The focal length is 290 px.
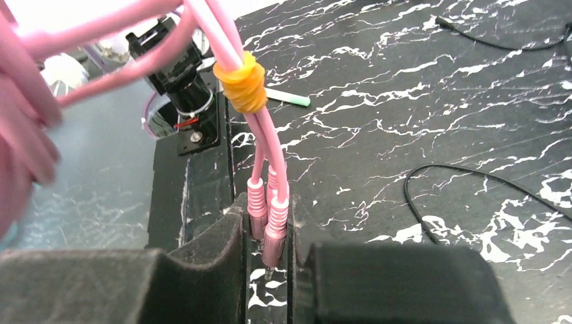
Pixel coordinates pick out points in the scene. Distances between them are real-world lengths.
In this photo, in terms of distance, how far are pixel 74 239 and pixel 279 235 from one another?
42.4 cm

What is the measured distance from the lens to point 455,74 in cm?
38.8

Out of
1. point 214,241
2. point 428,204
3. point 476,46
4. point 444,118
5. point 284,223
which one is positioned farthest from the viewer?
point 476,46

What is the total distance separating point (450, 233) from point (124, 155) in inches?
19.11

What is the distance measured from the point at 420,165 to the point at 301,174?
13.8 centimetres

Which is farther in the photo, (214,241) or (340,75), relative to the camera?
(340,75)

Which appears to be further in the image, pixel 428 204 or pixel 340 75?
pixel 340 75

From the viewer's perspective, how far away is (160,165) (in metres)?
0.45

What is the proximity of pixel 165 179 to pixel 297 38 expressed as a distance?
343mm

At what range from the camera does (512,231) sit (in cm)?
26.5

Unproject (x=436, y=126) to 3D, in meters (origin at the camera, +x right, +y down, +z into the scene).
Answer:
(0.181, -0.046, 0.351)

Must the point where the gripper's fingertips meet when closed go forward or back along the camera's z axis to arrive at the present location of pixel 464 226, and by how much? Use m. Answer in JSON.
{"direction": "forward", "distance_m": 0.130}

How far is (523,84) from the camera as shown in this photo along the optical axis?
350mm

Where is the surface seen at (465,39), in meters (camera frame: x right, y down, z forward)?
(0.259, -0.182, 0.420)

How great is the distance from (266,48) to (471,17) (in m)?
0.34

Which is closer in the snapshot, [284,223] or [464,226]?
[284,223]

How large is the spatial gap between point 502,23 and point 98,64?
0.80 meters

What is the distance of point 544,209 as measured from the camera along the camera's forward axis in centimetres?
26.8

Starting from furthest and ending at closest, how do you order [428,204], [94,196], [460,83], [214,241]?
[94,196] → [460,83] → [428,204] → [214,241]

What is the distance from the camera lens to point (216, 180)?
40.2 centimetres

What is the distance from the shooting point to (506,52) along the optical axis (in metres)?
0.39

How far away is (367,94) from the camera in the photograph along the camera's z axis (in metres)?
0.41

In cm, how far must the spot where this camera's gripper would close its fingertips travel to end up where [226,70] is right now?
8.3

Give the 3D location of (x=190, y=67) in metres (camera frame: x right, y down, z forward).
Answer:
(-0.136, -0.138, 0.412)

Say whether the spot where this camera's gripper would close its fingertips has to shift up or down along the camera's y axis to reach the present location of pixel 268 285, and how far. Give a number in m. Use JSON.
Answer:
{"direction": "down", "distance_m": 0.106}

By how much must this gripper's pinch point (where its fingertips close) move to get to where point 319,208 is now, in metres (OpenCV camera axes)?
(0.045, 0.032, 0.183)

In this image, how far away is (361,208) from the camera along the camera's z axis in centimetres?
31.8
